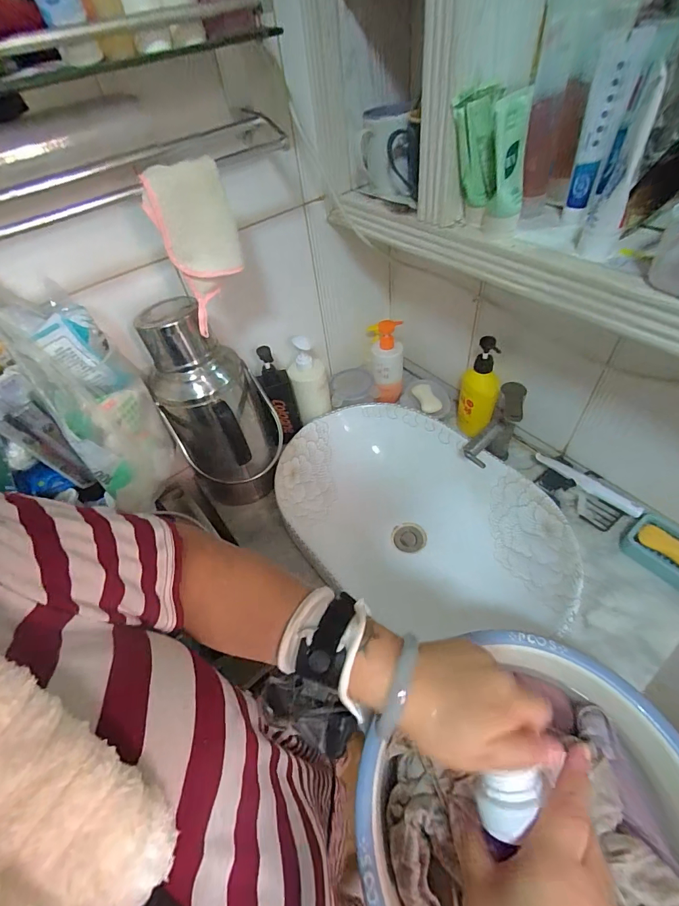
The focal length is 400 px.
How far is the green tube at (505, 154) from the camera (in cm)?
46.5
